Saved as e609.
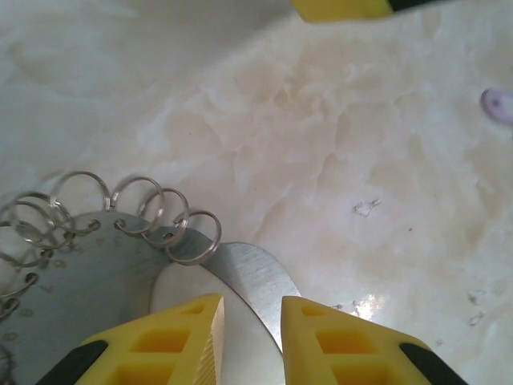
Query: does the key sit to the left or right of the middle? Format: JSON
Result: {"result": "right"}
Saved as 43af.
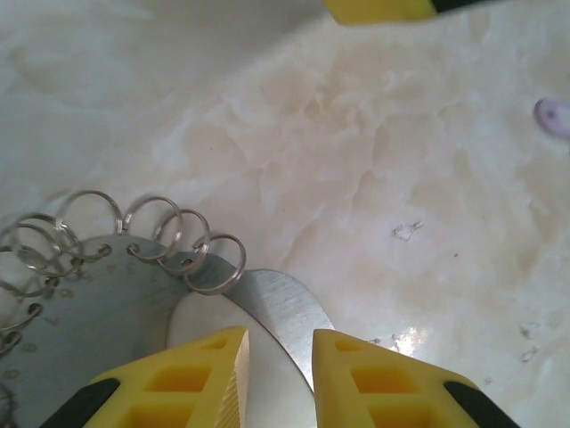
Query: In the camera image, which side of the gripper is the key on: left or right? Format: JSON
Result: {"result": "right"}
